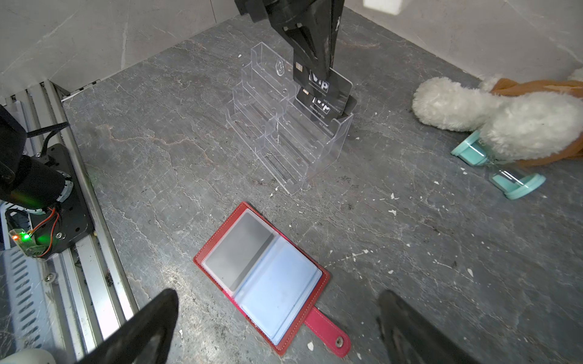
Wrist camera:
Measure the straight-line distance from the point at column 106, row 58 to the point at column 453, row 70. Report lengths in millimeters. 812 mm.
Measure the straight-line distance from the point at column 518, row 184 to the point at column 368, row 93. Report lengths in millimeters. 263 mm.
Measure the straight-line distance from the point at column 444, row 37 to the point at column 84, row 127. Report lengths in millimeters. 778 mm.
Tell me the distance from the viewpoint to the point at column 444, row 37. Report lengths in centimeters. 45 cm.
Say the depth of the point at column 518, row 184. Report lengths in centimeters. 29 cm.
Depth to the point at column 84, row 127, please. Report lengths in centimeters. 41 cm.
